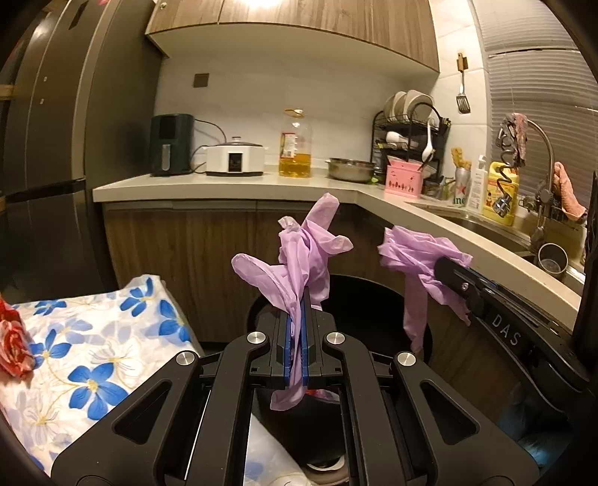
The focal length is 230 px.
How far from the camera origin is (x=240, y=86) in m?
1.050

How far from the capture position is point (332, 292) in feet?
1.177

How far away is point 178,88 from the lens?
3.198 feet

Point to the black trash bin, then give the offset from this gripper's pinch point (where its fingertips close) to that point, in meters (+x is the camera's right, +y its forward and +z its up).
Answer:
[374,292], offset (0.122, 0.203, -0.049)

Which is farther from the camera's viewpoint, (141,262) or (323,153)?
(323,153)

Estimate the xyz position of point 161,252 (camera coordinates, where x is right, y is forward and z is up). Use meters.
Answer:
(-0.495, 0.734, -0.053)

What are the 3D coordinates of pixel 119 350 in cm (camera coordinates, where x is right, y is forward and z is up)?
(-25.8, 22.6, -16.5)

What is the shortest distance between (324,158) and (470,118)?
865 millimetres

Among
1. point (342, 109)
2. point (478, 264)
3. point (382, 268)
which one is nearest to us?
point (478, 264)

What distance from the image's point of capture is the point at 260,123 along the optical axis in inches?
45.01

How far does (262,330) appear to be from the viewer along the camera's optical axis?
8.9 cm

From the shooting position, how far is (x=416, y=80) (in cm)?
105.0

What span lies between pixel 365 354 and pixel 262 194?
27.20 inches

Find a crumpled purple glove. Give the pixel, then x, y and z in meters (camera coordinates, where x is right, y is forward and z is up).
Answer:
[299,262], at (0.002, 0.123, -0.013)

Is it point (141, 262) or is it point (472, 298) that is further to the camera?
point (141, 262)

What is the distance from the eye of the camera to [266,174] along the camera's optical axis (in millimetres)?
1038

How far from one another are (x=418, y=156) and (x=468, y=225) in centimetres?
43.0

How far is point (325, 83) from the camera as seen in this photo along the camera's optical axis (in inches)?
43.98

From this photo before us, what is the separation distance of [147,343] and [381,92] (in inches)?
63.71
